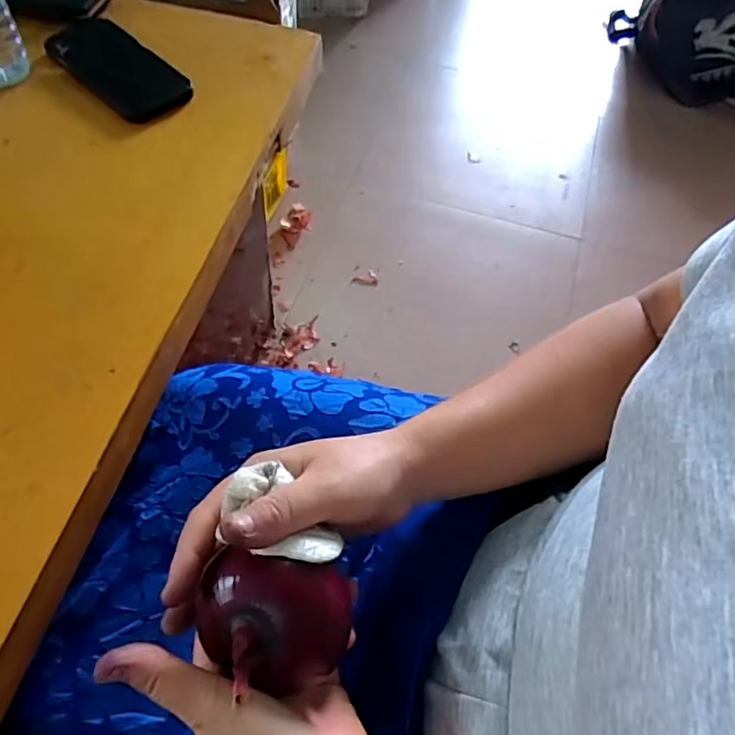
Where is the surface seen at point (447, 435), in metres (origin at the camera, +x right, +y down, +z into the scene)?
(0.043, 0.038, 0.314)

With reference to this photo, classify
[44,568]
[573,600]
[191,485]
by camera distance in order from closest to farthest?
[573,600] → [44,568] → [191,485]

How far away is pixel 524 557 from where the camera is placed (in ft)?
1.020

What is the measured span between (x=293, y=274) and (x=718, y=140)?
100.9 cm

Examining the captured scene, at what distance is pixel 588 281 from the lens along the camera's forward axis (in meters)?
1.109

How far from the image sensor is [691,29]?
1333 mm

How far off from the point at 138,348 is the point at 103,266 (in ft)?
0.287

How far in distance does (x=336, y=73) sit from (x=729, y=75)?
0.878m

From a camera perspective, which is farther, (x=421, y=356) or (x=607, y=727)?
(x=421, y=356)

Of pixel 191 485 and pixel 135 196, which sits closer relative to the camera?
pixel 191 485

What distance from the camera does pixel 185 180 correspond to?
517mm

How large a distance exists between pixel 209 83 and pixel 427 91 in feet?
3.617

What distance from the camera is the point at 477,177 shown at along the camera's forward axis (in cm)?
127.0

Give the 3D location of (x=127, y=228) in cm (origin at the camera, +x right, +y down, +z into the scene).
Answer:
(-20.0, -11.5, 47.7)

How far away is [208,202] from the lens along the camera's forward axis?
507 millimetres

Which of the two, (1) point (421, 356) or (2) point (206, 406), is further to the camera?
(1) point (421, 356)

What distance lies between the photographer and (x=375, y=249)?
1.123 metres

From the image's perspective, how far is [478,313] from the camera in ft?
3.507

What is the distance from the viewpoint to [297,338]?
997mm

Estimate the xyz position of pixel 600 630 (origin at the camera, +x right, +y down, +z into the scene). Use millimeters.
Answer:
(72, 82, 178)

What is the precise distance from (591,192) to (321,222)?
572 mm

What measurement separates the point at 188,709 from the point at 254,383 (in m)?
0.272

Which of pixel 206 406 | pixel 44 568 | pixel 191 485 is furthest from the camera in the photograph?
pixel 206 406
